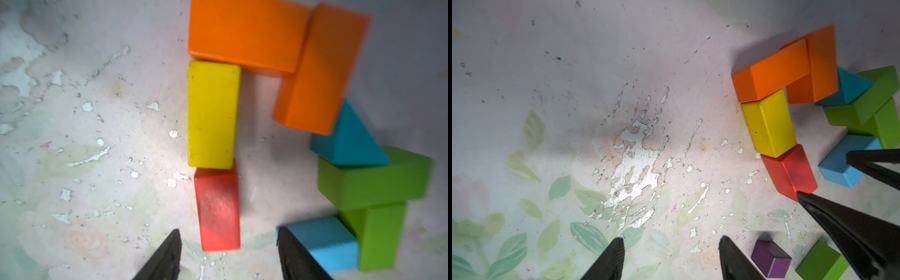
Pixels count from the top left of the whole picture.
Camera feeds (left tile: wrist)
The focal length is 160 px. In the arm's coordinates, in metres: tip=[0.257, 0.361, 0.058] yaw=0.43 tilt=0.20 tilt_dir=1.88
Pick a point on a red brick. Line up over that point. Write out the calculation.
Red brick: pixel (218, 208)
Going straight down, the gripper lands at: (225, 214)
Offset right in the picture ≈ -0.005 m
Offset up in the picture ≈ 0.004 m
Picture right, in the arm's axes = (cos(yaw), sin(yaw)) = (cos(0.43), sin(0.43)) = (0.909, 0.417)
Picture up, in the arm's axes = (-sin(yaw), cos(yaw)) = (-0.417, 0.909)
Move = offset right × picture right + offset up × picture up = -0.005 × (0.909, 0.417) + 0.004 × (-0.417, 0.909) = (-0.006, 0.002) m
Target = tip + move = (0.257, 0.361) + (-0.006, 0.002) = (0.251, 0.363) m
Distance to move = √((-0.006)² + 0.002²) = 0.006 m
Lined up already (within 0.02 m)? 0.006 < 0.02, so yes
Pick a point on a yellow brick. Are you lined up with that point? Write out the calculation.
Yellow brick: pixel (213, 114)
Going straight down, the gripper lands at: (225, 214)
Offset right in the picture ≈ -0.008 m
Offset up in the picture ≈ 0.065 m
Picture right, in the arm's axes = (cos(yaw), sin(yaw)) = (cos(0.43), sin(0.43)) = (0.909, 0.417)
Picture up, in the arm's axes = (-sin(yaw), cos(yaw)) = (-0.417, 0.909)
Move = offset right × picture right + offset up × picture up = -0.008 × (0.909, 0.417) + 0.065 × (-0.417, 0.909) = (-0.034, 0.056) m
Target = tip + move = (0.257, 0.361) + (-0.034, 0.056) = (0.223, 0.417) m
Distance to move = √((-0.034)² + 0.056²) = 0.066 m
Lined up (within 0.02 m)? 0.066 ≥ 0.02, so no
